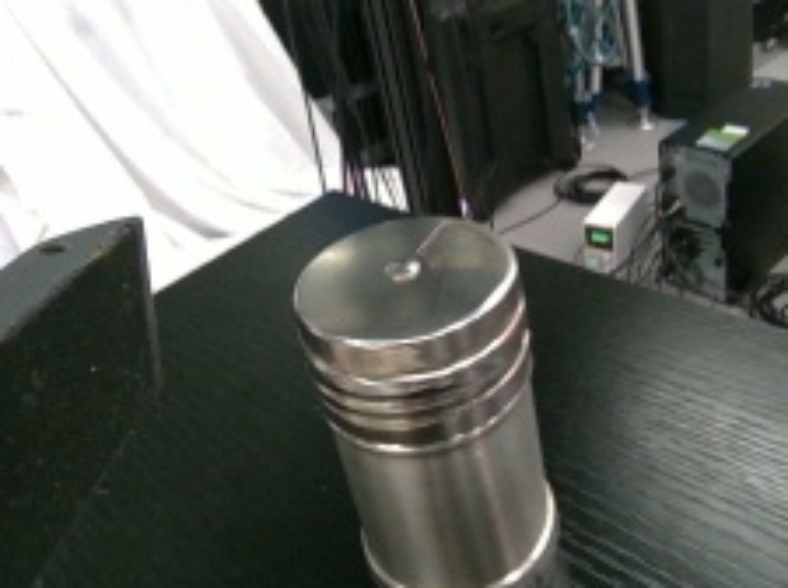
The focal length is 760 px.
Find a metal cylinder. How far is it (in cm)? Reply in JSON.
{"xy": [411, 320], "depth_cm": 12.7}
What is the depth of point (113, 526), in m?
0.20
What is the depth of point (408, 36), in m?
1.34
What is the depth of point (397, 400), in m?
0.13
